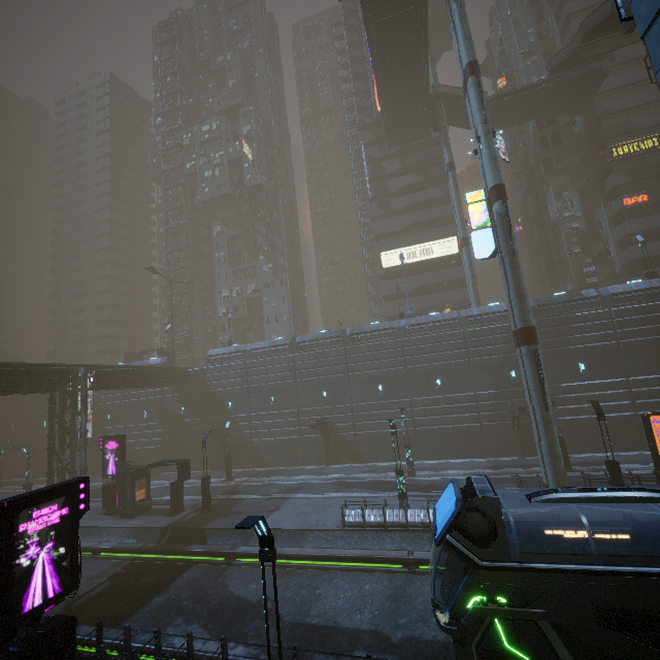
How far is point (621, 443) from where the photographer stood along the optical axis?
27516 mm

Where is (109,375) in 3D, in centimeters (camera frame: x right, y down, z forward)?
(-2061, 430, 3089)

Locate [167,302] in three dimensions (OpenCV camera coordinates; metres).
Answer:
(-28.22, -4.75, 57.34)

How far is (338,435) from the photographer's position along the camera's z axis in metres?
34.2

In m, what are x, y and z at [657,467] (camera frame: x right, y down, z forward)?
(16.73, 7.03, 16.86)

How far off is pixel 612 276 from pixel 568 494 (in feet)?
140

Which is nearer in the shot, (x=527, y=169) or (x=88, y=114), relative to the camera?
(x=527, y=169)

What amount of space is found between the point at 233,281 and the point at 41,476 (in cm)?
3879

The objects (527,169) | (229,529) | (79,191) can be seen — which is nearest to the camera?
(229,529)

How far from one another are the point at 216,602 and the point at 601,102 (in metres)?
60.7

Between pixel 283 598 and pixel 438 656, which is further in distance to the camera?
pixel 283 598

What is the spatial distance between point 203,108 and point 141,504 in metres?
69.1

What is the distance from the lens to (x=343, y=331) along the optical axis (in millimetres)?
36469

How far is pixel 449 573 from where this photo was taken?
10016 mm

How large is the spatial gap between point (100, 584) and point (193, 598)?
21.3 ft

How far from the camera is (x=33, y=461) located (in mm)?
45188

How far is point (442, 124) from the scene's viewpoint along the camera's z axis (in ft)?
124

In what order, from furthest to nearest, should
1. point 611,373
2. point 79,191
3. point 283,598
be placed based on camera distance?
point 79,191 → point 611,373 → point 283,598

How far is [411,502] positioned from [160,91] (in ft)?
267

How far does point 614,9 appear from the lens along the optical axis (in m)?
23.3

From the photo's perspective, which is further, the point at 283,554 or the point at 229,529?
the point at 229,529

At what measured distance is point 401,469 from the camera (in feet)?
67.3

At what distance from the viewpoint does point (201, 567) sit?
60.7 ft
